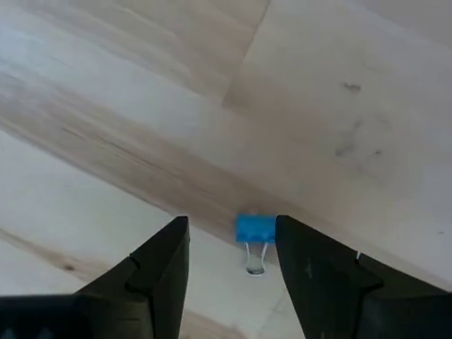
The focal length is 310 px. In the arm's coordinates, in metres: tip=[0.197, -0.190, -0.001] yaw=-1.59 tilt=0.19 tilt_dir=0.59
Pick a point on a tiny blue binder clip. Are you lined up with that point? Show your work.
Tiny blue binder clip: pixel (254, 231)
Where the gripper would land: (230, 216)
Offset right in the picture ≈ 0.009 m
Offset up in the picture ≈ -0.005 m
Picture right, in the arm's axes = (cos(yaw), sin(yaw)) = (cos(-1.59), sin(-1.59)) = (-0.019, -1.000)
Picture up, in the arm's axes = (-sin(yaw), cos(yaw)) = (1.000, -0.019)
Move = offset right · picture right + offset up · picture up = 0.009 · (-0.019, -1.000) + (-0.005) · (1.000, -0.019) = (-0.005, -0.009) m
Goal = tip + move = (0.197, -0.190) + (-0.005, -0.009) = (0.192, -0.199) m
Length of the move = √((-0.005)² + (-0.009)²) = 0.010 m
Lined up (within 0.02 m)? 0.010 < 0.02, so yes
